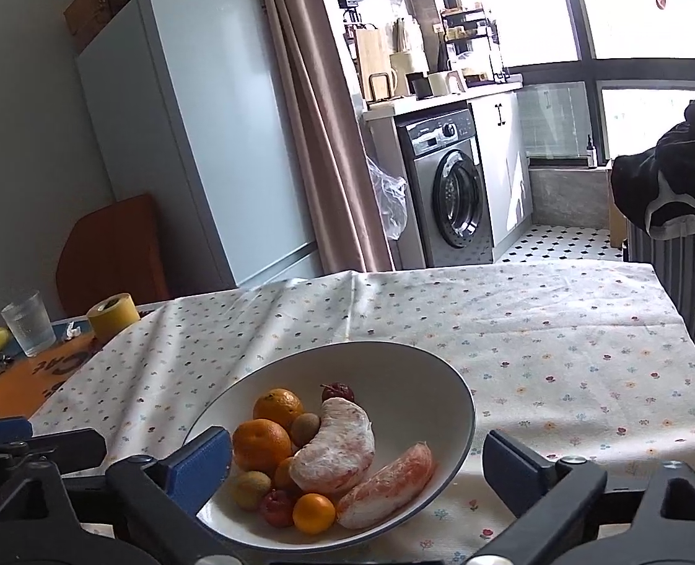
As seen in the photo, which lies farther from the camera: the white bowl at column 457, row 411 or the spot at pixel column 604, row 151?
the spot at pixel column 604, row 151
The spot at pixel column 74, row 405 or the flowered tablecloth at column 559, row 349: which one is nearer the camera?
the flowered tablecloth at column 559, row 349
Which is the closer of the two, the spot at pixel column 624, row 57 or the spot at pixel column 91, row 0?
the spot at pixel column 91, row 0
Could you estimate how far the spot at pixel column 0, row 167 is from the camera?
43.2 inches
